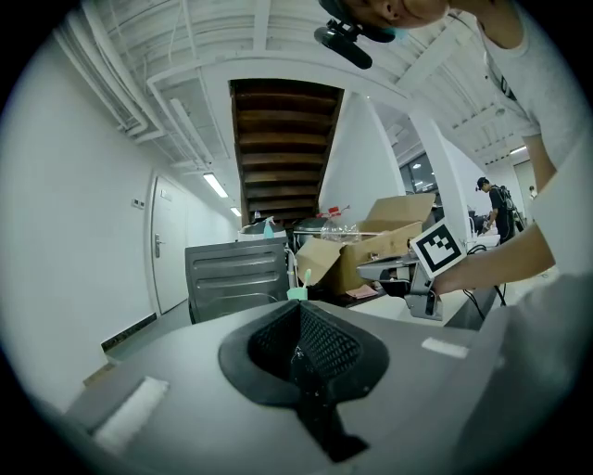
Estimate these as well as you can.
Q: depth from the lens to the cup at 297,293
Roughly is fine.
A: About 43 cm.
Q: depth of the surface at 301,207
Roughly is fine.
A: About 245 cm.
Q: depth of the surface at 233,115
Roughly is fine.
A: About 113 cm.
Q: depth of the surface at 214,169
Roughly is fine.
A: About 240 cm.
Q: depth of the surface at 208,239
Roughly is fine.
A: About 305 cm.
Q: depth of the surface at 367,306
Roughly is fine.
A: About 44 cm.
